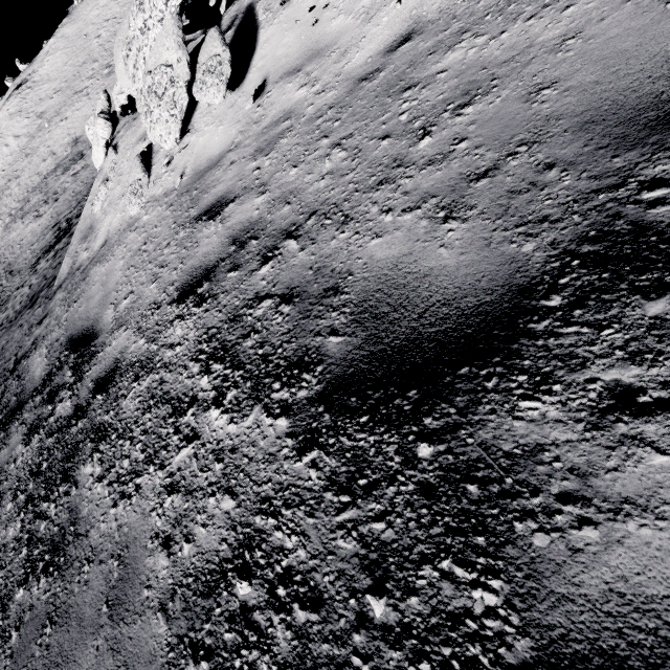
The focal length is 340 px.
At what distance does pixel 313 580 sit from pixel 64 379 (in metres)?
4.15

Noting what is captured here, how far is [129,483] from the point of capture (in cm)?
222

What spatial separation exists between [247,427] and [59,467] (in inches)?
95.6

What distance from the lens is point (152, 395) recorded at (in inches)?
99.4

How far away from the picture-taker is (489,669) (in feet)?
2.90

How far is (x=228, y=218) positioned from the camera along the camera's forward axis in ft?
10.4

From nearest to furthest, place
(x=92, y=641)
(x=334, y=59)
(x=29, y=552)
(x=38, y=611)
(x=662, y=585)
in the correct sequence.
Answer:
(x=662, y=585) < (x=92, y=641) < (x=38, y=611) < (x=29, y=552) < (x=334, y=59)

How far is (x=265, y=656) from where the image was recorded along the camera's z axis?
1.22 metres

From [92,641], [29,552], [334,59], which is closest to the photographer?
[92,641]

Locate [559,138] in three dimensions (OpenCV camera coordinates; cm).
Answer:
(103, -90, 154)

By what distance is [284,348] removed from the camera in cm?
190

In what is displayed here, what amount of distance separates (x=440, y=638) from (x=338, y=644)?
35 centimetres

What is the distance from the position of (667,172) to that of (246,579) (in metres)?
2.26

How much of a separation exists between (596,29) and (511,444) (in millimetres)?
2181

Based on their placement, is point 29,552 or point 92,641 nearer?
point 92,641

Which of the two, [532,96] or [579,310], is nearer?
[579,310]

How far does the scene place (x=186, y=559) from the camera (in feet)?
5.37

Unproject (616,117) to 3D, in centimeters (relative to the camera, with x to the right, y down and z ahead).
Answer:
(120, -93, 143)

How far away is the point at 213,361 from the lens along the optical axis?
7.29 feet

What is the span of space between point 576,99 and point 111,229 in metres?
6.82

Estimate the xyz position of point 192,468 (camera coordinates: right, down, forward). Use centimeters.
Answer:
(-81, 76, 190)

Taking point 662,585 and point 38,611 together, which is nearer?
point 662,585

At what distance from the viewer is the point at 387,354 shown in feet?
4.94
